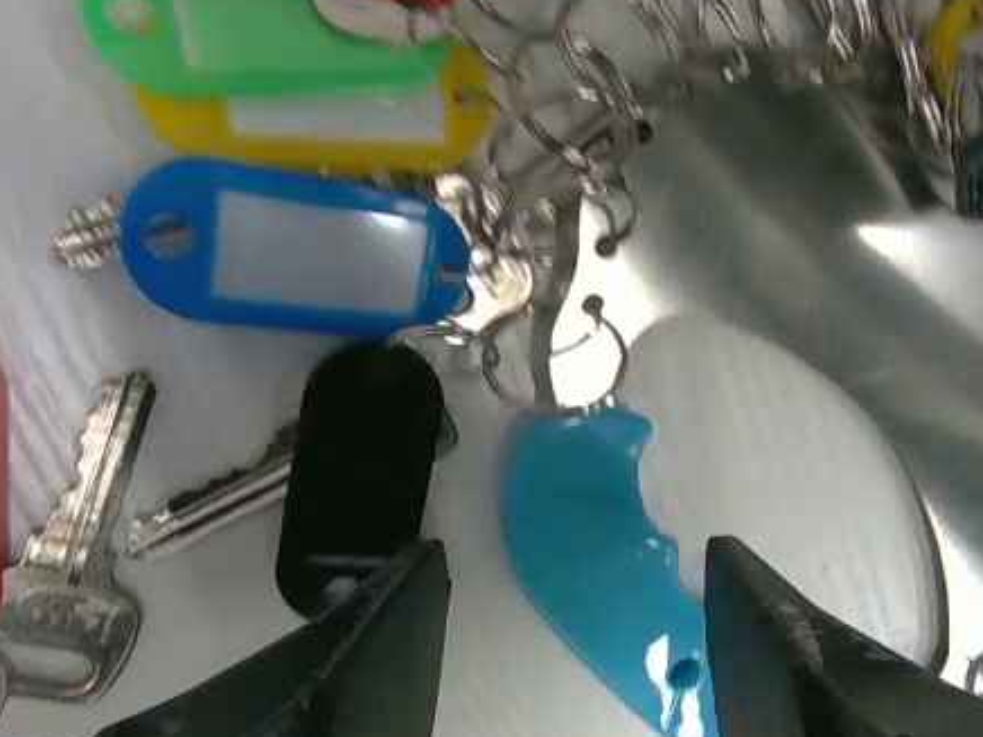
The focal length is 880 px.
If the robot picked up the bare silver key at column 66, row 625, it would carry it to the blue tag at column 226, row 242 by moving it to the right in the frame.
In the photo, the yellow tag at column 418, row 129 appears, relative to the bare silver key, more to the right.
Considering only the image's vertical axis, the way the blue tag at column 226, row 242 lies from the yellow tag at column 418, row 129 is down.
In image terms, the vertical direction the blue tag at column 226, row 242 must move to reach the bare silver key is down.
